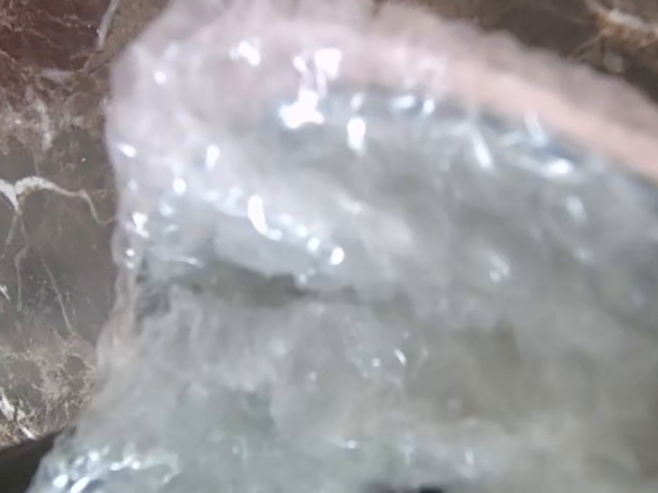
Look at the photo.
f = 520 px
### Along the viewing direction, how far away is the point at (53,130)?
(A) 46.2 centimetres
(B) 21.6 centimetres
B

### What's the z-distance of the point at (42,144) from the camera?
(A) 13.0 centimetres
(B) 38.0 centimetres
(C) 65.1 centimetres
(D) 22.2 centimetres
D

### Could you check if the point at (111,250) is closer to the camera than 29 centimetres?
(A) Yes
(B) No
A

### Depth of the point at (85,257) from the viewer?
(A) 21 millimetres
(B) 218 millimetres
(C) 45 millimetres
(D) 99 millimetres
B

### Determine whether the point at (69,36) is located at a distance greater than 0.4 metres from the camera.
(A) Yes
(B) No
B

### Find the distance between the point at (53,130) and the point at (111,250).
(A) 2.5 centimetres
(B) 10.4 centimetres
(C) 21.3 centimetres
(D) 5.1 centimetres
D

